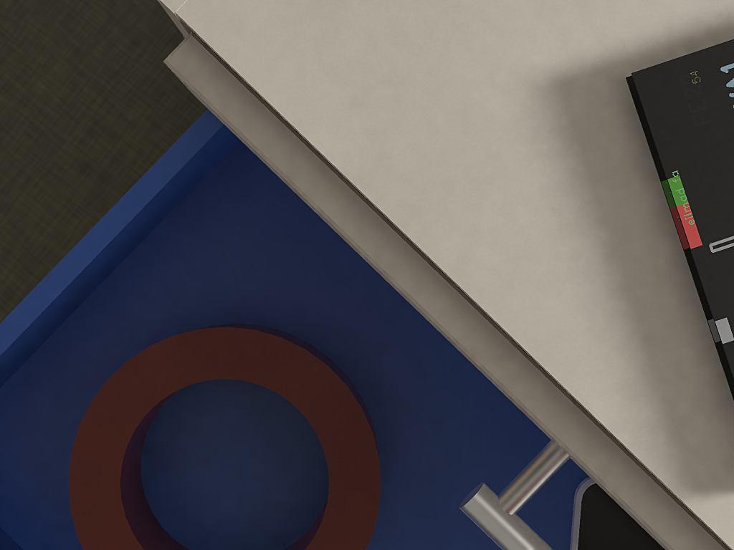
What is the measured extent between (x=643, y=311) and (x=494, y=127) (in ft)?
0.215

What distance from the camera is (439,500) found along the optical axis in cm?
57.4

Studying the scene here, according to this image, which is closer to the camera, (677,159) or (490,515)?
(677,159)

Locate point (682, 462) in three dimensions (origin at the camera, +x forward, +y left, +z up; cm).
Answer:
(40.0, -8.7, -5.2)

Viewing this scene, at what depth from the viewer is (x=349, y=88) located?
401mm

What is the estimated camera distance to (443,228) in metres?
0.400

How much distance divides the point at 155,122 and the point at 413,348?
0.335 m

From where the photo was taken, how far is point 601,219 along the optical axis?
0.400 m

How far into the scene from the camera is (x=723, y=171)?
0.391 metres

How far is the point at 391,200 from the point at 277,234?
0.180 metres

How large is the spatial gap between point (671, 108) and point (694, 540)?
122 mm

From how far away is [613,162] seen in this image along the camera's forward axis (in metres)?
0.401

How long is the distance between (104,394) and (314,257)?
10.2 cm

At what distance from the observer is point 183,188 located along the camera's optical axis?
21.82 inches

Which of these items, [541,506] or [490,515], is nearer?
[490,515]

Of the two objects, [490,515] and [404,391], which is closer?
[490,515]

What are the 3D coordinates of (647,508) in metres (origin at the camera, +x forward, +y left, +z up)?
(0.411, -0.080, -0.066)

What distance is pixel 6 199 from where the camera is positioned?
0.853 meters

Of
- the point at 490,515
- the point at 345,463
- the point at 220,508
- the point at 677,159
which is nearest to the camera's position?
the point at 677,159

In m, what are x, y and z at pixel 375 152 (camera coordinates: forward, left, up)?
(0.400, -0.002, 0.034)

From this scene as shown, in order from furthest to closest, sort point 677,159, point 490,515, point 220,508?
point 220,508
point 490,515
point 677,159

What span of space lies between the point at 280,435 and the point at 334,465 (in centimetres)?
5.3

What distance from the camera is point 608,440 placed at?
0.411 metres
